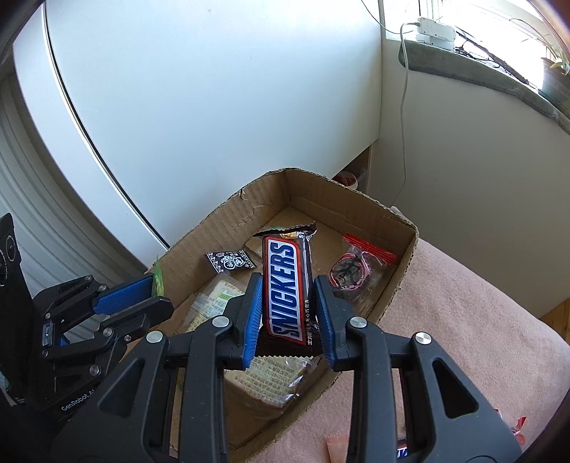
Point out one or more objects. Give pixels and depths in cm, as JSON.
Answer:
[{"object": "pink cloth", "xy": [463, 320], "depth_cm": 15.0}, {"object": "bread packet", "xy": [270, 373], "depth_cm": 12.4}, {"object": "red-sealed bag", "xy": [352, 267], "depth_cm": 17.6}, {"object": "black sachet", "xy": [229, 261], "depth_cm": 21.0}]

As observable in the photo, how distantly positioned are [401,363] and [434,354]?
1.4cm

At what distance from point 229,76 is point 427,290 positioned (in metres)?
0.323

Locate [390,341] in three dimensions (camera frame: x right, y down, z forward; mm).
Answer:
(40, 45, 68)

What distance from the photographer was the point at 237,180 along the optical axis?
307 millimetres

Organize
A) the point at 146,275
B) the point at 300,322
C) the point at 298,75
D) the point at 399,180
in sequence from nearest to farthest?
the point at 300,322 < the point at 146,275 < the point at 298,75 < the point at 399,180

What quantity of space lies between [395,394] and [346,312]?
0.443 feet

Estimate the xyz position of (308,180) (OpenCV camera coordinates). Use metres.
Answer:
(0.024, -0.047, 0.231)

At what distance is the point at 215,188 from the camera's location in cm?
28.6

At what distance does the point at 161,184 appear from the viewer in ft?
0.729

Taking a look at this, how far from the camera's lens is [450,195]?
491 millimetres

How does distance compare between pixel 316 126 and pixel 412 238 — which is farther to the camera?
pixel 316 126

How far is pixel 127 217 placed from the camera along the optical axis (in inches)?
7.84

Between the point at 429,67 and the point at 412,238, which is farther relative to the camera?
the point at 429,67

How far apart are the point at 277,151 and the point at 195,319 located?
0.891 ft

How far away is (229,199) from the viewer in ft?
0.715

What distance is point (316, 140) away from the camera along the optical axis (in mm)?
397

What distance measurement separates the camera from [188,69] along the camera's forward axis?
0.174 metres
